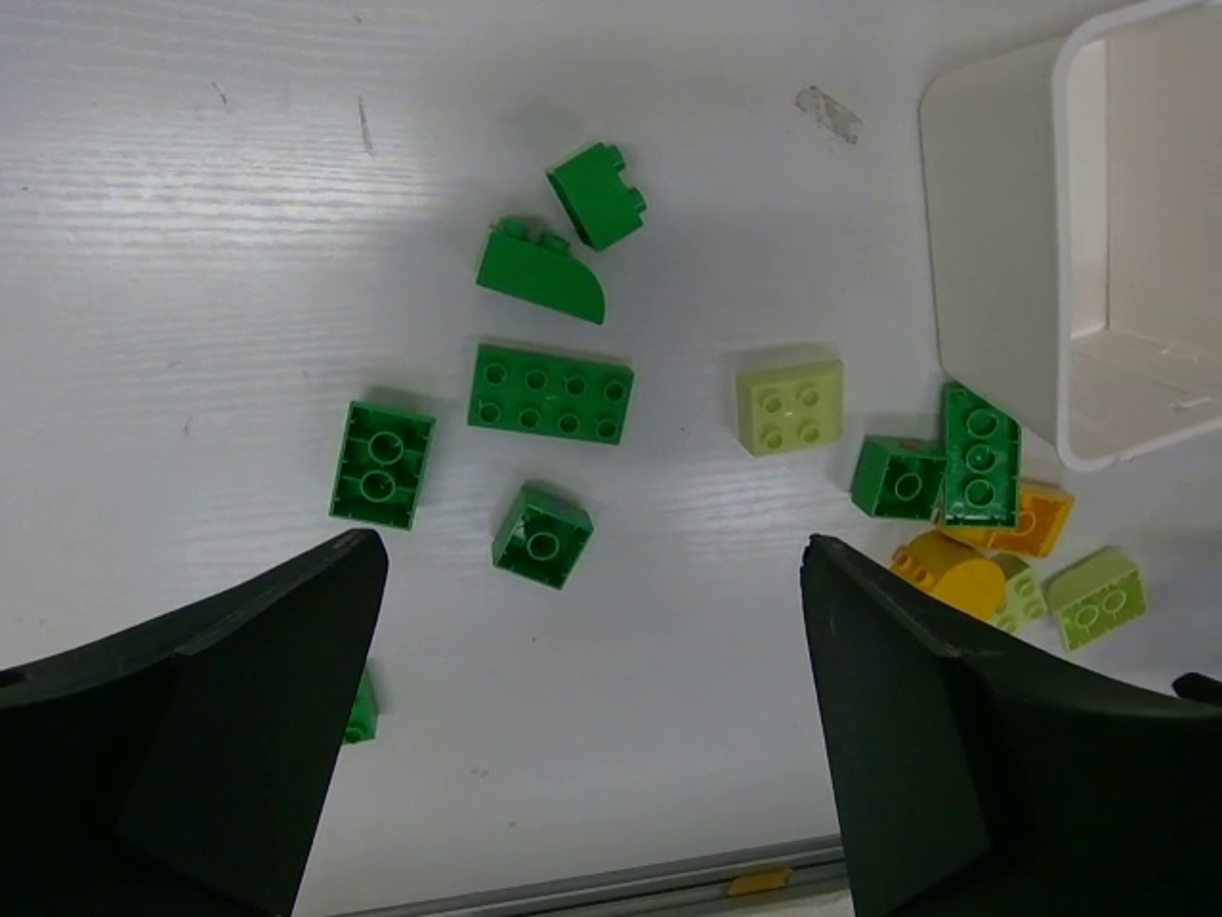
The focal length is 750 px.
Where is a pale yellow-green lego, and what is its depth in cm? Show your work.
Position in the image: (791, 409)
Edges: (740, 416), (842, 401)
Span in the image = √((842 - 740)² + (416 - 401)²) = 103 px
Real span ≈ 4.4 cm
Distance = focal length · real span / span in the image = 750 · 4.4 / 103 = 32.0 cm
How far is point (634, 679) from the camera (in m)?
0.370
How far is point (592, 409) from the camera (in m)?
0.305
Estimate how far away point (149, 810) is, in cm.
7.9
